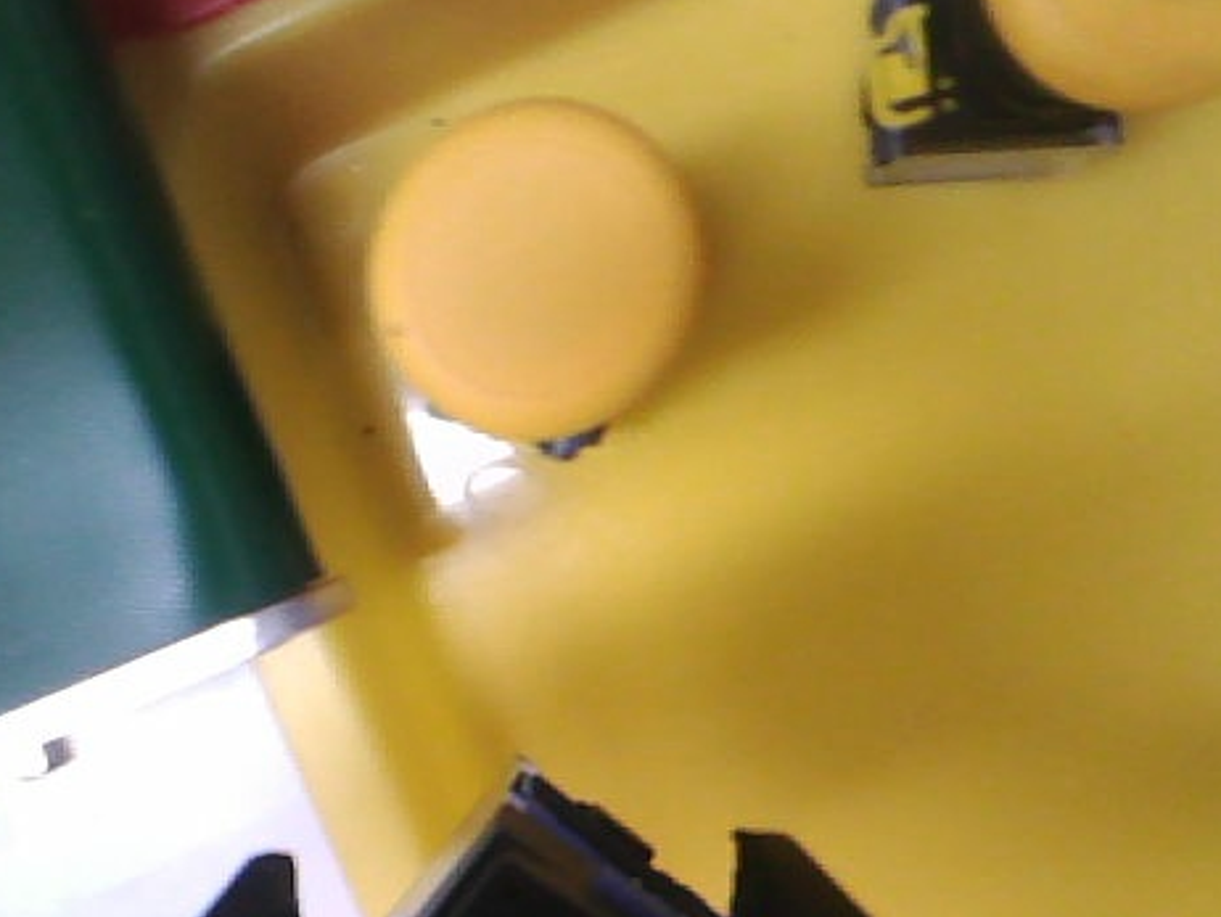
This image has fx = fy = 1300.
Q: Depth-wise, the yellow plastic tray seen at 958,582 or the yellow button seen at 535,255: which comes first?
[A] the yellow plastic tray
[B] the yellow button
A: B
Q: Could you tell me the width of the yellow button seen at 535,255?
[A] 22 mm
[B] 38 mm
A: B
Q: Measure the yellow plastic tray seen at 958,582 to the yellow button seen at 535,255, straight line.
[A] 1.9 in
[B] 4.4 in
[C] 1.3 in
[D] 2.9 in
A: B
